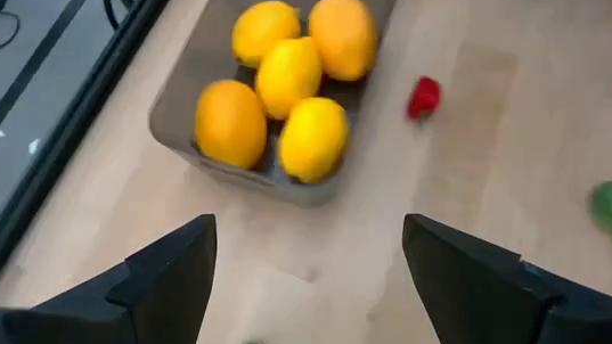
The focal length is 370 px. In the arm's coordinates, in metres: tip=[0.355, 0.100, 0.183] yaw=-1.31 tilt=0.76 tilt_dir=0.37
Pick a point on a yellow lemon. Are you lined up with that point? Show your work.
Yellow lemon: pixel (313, 137)
Spot straight below the gripper: (318, 297)
Offset right in the picture ≈ 0.002 m
Offset up in the picture ≈ 0.105 m
Picture right, in the arm's axes = (cos(yaw), sin(yaw)) = (cos(-1.31), sin(-1.31)) = (0.258, -0.966)
Picture up, in the arm's axes = (-sin(yaw), cos(yaw)) = (0.966, 0.258)
Move = offset right × picture right + offset up × picture up = 0.002 × (0.258, -0.966) + 0.105 × (0.966, 0.258) = (0.102, 0.025) m
New position = tip + move = (0.355, 0.100) + (0.102, 0.025) = (0.457, 0.125) m
Length of the move = √(0.102² + 0.025²) = 0.105 m
Lined up (within 0.02 m)? 0.105 ≥ 0.02, so no
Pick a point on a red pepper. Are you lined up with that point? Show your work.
Red pepper: pixel (425, 100)
Spot straight below the gripper: (318, 297)
Offset right in the picture ≈ 0.094 m
Offset up in the picture ≈ 0.147 m
Picture right, in the arm's axes = (cos(yaw), sin(yaw)) = (cos(-1.31), sin(-1.31)) = (0.258, -0.966)
Picture up, in the arm's axes = (-sin(yaw), cos(yaw)) = (0.966, 0.258)
Move = offset right × picture right + offset up × picture up = 0.094 × (0.258, -0.966) + 0.147 × (0.966, 0.258) = (0.166, -0.053) m
New position = tip + move = (0.355, 0.100) + (0.166, -0.053) = (0.521, 0.047) m
Length of the move = √(0.166² + (-0.053)²) = 0.174 m
Lined up (within 0.02 m)? 0.174 ≥ 0.02, so no
